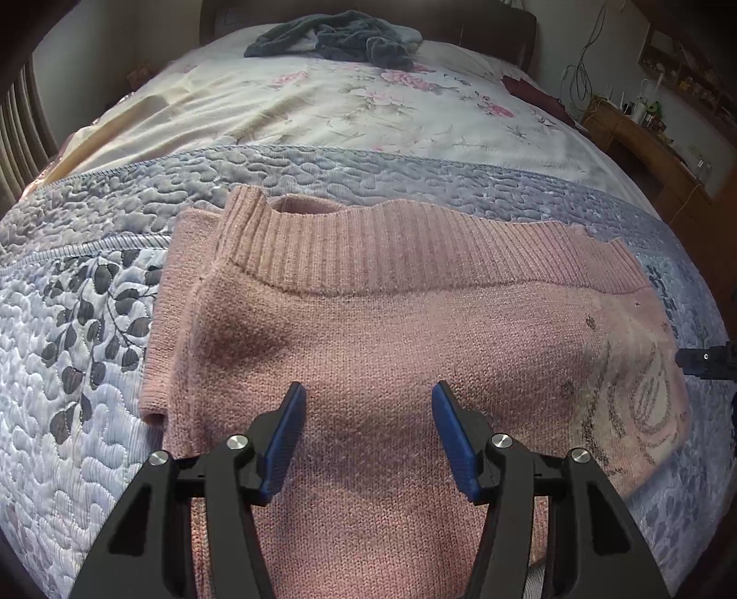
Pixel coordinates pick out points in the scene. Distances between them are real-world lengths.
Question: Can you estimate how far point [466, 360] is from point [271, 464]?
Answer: 11.3 cm

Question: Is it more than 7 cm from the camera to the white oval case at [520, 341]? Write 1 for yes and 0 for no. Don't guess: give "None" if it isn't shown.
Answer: None

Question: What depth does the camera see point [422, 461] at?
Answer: 12.5 cm

